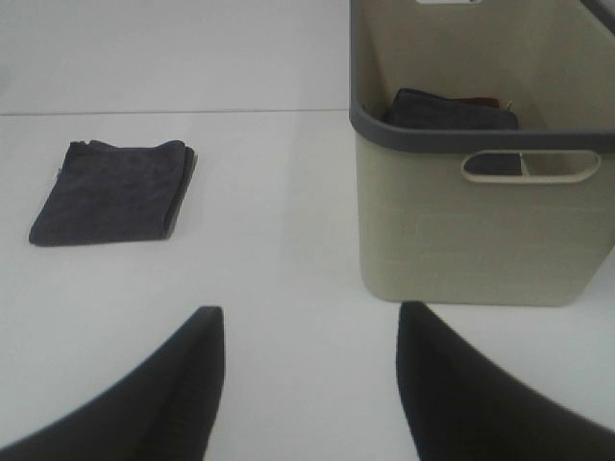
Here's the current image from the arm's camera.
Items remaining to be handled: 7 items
How far is point (144, 257) from me, looking through this camera? A rough figure will do. I'd say 53 cm.
Work out which of point (321, 84) and point (10, 202) is closer to the camera. Point (10, 202), by the look of it.
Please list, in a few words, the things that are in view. Folded dark cloth, beige bin with dark fabric inside, white surface, two dark gripper fingers
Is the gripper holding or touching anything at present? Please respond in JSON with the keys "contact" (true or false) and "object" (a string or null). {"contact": false, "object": null}
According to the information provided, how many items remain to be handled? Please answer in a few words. 7 items
From the camera, how far is the dark folded cloth at pixel (447, 108)? A rough figure will do. 65 cm or so.
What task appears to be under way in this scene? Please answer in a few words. Probably placing folded cloths into a bin
Please determine how far apart the dark folded cloth at pixel (447, 108) and point (283, 219) are. A rough figure will do. Roughly 27 cm in a straight line.
